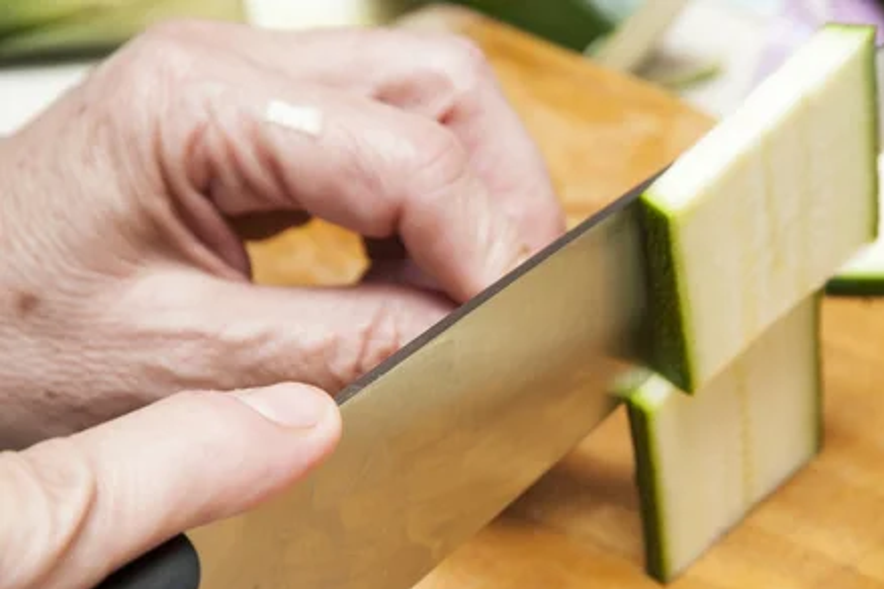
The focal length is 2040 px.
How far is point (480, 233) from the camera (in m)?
0.347
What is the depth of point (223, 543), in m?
0.284
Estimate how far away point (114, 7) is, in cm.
48.2
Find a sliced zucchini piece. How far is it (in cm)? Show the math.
Location: (763, 207)
Opposite edges: (662, 373), (872, 29)
Apparent size = √((872 − 662)² + (373 − 29)²) = 403 px
True size ≈ 6.6 cm
Distance from the camera = focal length × true size ÷ apparent size = 2040 × 6.6 ÷ 403 = 33.4 cm
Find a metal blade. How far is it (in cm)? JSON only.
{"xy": [427, 458], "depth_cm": 31.5}
